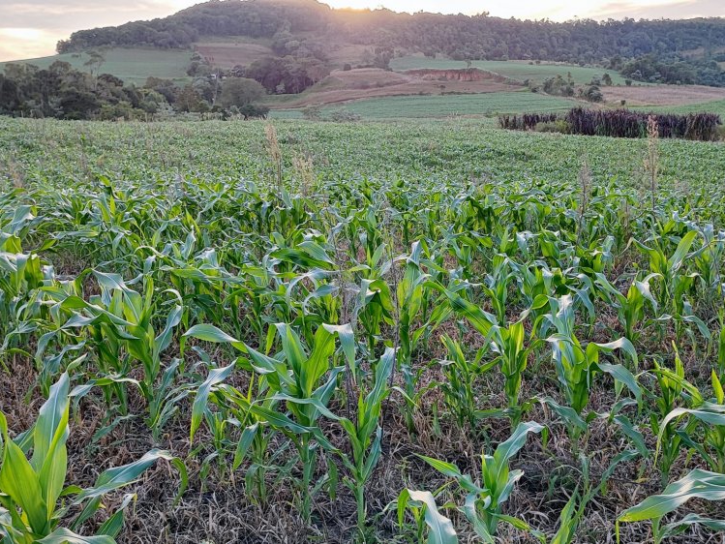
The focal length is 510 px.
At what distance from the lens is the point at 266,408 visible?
1943 millimetres

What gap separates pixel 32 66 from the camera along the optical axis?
4016 cm

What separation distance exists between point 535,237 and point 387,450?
281cm

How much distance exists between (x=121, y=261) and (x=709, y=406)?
12.4 ft

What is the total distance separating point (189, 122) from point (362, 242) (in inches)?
1019

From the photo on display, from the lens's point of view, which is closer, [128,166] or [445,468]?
[445,468]

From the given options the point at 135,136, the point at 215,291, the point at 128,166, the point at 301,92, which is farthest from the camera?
the point at 301,92

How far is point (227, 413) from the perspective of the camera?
2421 mm

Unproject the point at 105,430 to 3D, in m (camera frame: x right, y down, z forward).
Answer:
(-1.15, 0.71, 2.42)

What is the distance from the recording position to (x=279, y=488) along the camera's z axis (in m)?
2.30

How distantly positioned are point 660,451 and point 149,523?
218 cm

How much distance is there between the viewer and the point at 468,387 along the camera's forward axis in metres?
2.43

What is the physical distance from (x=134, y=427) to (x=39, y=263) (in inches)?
53.3

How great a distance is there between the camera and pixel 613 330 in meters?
3.41

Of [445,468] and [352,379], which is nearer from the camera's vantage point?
[445,468]

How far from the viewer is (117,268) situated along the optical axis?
456 centimetres

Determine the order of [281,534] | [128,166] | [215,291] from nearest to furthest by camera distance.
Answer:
[281,534], [215,291], [128,166]

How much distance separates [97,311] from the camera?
7.56 ft

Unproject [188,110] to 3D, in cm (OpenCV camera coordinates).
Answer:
(-1425, -1330, 4378)

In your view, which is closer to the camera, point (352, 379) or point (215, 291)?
point (352, 379)

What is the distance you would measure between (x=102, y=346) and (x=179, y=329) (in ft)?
3.57

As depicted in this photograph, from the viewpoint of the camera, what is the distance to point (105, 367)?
2.78m

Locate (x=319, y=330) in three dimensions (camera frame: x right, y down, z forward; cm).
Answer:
(-16, 23, 203)
